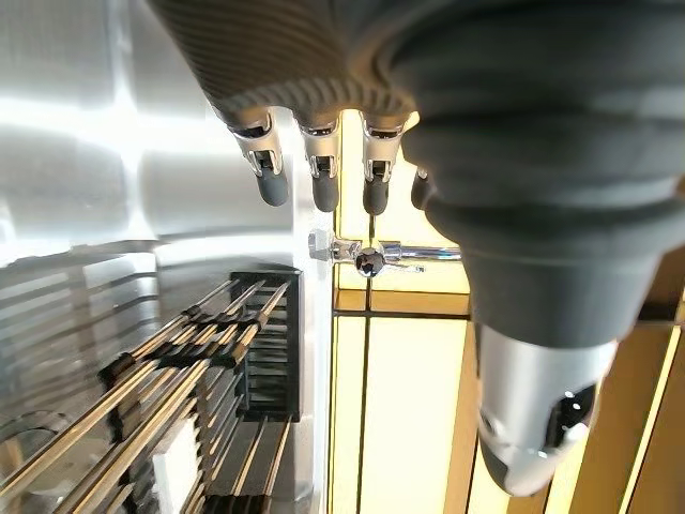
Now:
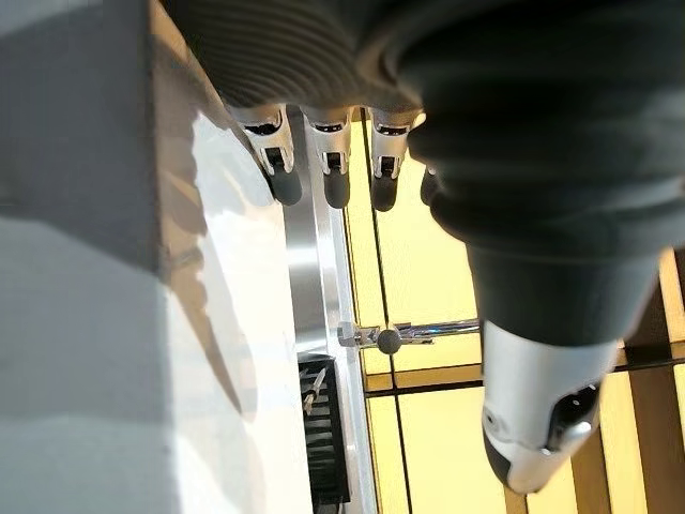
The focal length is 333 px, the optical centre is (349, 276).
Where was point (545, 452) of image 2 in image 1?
on the gripper
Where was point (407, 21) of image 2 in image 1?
on the gripper
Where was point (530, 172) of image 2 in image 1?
on the gripper
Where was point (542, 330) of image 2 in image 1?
on the gripper
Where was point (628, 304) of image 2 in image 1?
on the gripper
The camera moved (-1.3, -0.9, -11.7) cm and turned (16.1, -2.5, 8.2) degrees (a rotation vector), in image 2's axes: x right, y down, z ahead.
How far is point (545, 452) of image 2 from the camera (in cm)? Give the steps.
In image 1: it moves with the camera, so can't triangulate
Depth by eye ≈ 7.3 cm
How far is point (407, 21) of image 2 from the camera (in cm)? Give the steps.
In image 1: it moves with the camera, so can't triangulate
Depth by eye ≈ 5.0 cm
